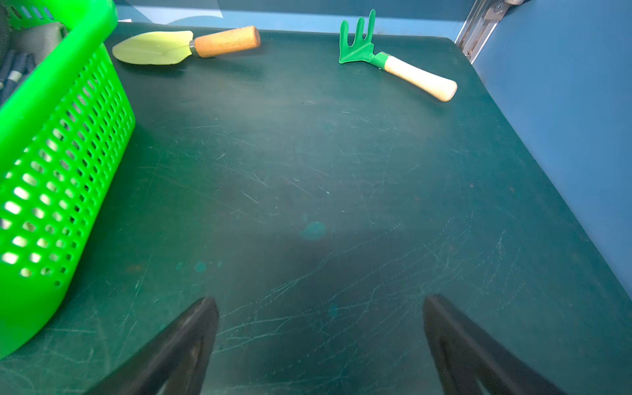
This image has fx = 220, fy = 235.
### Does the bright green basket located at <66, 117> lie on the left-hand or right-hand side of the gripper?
Left

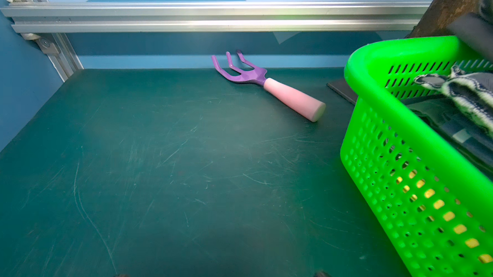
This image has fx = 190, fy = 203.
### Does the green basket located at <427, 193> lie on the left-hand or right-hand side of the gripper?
Right

